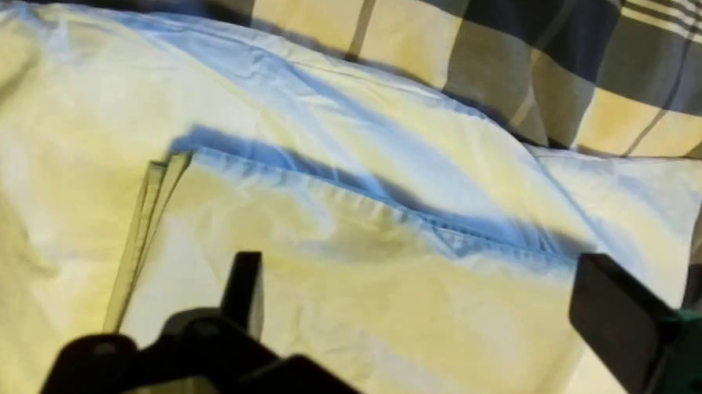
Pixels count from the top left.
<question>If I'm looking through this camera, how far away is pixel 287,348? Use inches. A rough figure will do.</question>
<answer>17 inches.</answer>
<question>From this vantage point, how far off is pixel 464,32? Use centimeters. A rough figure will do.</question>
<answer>45 centimeters.</answer>
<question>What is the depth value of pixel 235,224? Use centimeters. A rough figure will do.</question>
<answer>38 centimeters.</answer>
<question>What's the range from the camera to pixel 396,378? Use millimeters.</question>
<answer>464 millimeters.</answer>
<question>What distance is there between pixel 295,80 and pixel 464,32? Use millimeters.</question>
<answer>142 millimeters.</answer>
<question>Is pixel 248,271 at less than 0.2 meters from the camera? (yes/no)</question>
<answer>Yes.</answer>
